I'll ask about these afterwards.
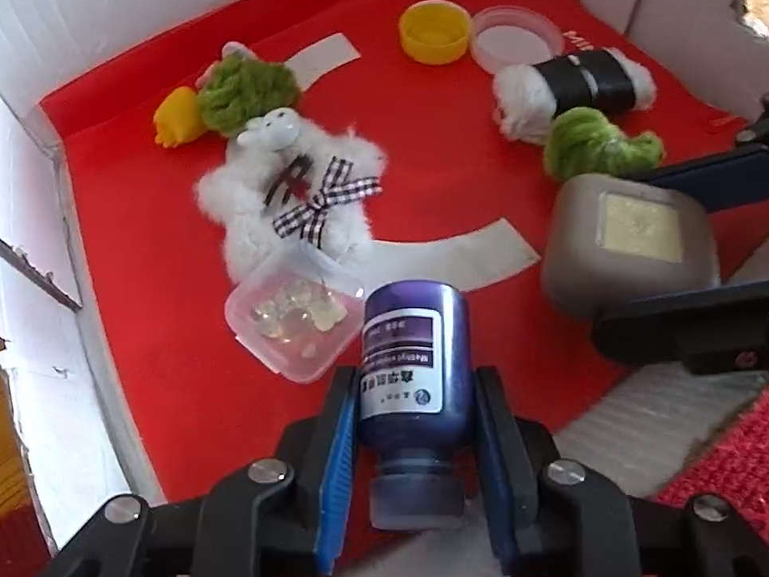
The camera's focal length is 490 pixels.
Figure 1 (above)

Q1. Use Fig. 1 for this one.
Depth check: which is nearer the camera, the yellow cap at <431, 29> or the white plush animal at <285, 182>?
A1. white plush animal

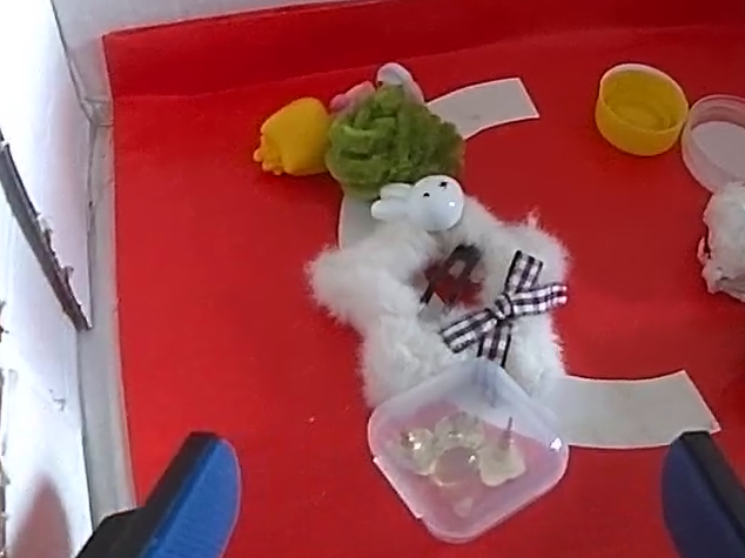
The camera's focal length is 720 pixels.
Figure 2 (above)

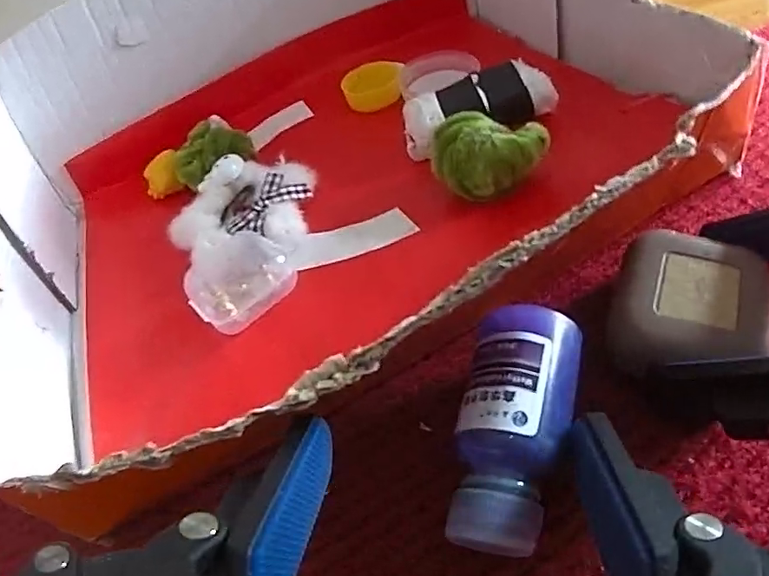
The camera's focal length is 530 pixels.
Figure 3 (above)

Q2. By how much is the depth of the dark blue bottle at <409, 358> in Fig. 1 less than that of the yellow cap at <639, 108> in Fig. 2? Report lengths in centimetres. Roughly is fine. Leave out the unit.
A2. 13

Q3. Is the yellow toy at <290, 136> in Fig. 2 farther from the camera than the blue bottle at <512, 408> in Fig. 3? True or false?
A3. true

